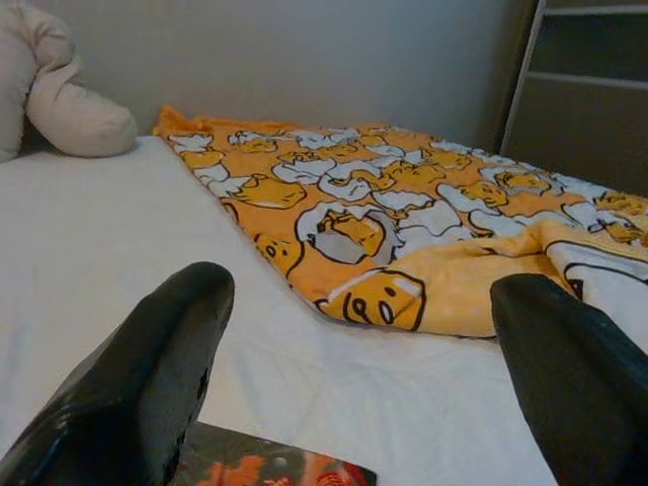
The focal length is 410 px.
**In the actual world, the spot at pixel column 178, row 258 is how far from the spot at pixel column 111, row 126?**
51 centimetres

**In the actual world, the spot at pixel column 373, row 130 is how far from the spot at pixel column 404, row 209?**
67 centimetres

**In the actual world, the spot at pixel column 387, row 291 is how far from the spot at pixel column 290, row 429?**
19 centimetres

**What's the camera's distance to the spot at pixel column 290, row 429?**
33 centimetres

